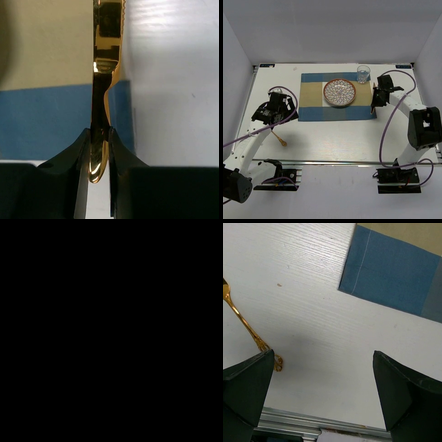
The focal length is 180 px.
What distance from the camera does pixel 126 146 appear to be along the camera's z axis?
0.211m

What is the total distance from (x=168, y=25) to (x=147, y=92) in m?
0.064

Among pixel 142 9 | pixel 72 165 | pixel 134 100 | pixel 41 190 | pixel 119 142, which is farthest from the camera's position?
pixel 134 100

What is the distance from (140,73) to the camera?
180 millimetres

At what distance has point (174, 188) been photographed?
3.1 centimetres

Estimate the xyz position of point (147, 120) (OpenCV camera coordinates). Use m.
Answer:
(0.042, 0.012, 0.196)

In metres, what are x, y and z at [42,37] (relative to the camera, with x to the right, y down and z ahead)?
(-0.069, -0.074, 0.183)

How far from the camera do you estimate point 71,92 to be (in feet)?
0.651

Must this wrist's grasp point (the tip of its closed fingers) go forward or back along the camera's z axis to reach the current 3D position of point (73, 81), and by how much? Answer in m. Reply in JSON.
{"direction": "forward", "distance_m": 0.045}

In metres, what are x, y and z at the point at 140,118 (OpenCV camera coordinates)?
(0.034, 0.010, 0.197)

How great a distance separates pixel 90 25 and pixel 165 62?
0.266 feet

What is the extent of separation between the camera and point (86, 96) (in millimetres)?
197

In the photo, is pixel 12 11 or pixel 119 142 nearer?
pixel 119 142

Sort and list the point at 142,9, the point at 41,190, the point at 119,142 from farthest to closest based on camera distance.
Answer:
the point at 142,9 → the point at 119,142 → the point at 41,190

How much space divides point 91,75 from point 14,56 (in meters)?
0.088

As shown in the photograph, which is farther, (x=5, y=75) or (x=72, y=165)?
(x=5, y=75)

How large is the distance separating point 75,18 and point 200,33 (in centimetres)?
11.6

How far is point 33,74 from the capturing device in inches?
7.79

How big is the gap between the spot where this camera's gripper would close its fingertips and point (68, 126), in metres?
0.077

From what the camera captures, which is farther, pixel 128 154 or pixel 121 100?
pixel 121 100

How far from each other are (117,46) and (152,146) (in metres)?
0.132

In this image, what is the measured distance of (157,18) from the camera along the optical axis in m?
0.162

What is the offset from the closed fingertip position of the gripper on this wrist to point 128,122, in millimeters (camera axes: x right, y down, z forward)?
(28, -5, 51)

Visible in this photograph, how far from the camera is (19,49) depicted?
0.625 feet

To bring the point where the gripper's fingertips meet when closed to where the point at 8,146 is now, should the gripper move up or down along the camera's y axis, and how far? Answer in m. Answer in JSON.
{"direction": "down", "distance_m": 0.032}

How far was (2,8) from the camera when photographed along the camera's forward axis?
178mm

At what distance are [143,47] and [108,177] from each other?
165 millimetres
